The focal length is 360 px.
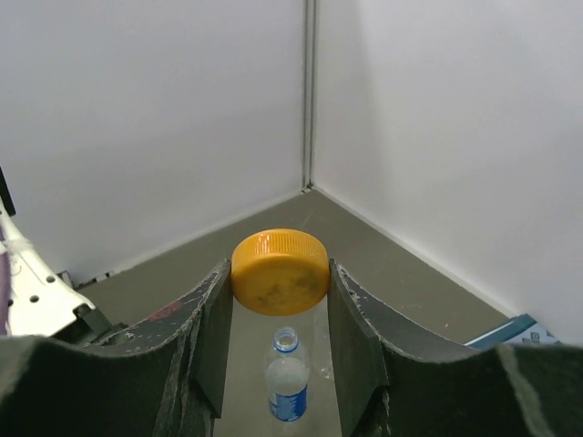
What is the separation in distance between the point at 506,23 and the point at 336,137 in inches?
19.53

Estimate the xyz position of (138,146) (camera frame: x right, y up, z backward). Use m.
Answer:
(-0.345, 0.171, -0.803)

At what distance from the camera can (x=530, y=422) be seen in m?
0.031

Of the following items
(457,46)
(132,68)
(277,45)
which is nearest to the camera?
(457,46)

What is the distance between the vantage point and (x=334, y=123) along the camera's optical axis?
994 mm

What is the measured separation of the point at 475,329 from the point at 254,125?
715 millimetres

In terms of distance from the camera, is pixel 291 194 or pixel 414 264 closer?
pixel 414 264

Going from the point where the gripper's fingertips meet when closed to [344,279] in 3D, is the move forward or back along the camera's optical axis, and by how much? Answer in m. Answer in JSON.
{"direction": "back", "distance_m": 0.028}

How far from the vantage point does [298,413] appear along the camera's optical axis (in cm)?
50.1

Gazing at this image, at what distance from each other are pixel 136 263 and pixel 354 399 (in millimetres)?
914

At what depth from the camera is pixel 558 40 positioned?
1.758ft

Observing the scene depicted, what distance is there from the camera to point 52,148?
702 mm

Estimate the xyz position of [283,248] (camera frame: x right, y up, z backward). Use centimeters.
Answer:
(-0.3, -1.0, -12.7)

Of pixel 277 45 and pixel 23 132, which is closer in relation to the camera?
pixel 23 132

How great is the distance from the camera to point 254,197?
3.572 ft

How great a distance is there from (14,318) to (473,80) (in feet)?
2.474

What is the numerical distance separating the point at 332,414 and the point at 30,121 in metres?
0.753

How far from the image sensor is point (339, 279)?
0.122 m

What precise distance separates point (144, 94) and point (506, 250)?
0.825 m

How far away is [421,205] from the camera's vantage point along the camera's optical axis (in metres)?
0.859

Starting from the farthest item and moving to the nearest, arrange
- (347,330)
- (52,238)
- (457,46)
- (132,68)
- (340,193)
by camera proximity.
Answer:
(340,193)
(52,238)
(132,68)
(457,46)
(347,330)

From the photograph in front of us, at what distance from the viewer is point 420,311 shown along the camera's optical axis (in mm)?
746

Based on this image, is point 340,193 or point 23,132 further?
point 340,193

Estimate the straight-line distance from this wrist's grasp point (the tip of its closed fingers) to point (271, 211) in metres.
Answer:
0.890

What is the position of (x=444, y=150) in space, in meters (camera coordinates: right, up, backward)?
(0.326, 0.151, -0.757)

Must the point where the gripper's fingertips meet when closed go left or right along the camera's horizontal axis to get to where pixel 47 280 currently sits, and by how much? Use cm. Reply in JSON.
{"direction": "left", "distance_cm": 21.2}

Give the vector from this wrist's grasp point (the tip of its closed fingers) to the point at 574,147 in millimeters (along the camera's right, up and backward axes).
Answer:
(459, 140, -419)
